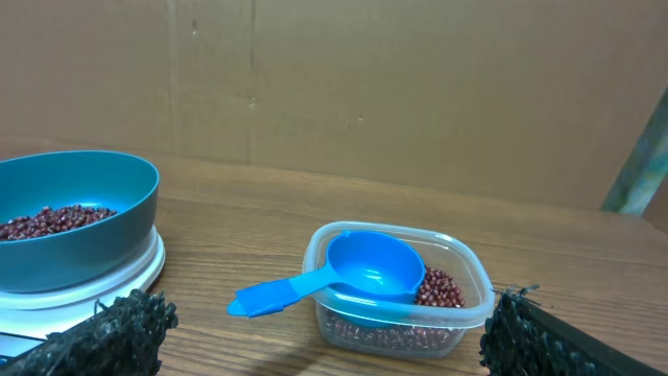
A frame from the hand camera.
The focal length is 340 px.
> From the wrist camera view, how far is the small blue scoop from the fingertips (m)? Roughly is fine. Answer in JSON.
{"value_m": 0.24}
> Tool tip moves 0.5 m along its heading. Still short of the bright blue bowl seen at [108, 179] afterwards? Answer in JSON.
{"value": false}
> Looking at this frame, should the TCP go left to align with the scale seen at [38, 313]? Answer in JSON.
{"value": true}
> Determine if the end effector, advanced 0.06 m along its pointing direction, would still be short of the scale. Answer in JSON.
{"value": true}
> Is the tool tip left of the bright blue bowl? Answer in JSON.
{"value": false}
